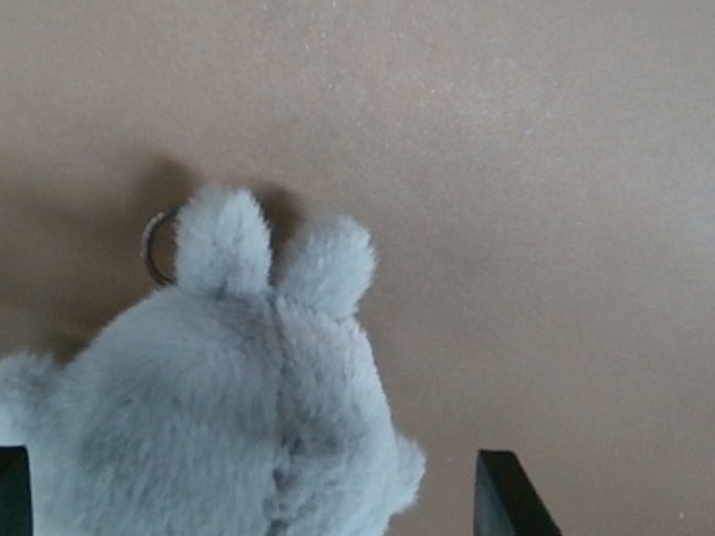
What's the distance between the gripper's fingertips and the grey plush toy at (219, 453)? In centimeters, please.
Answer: 1.8
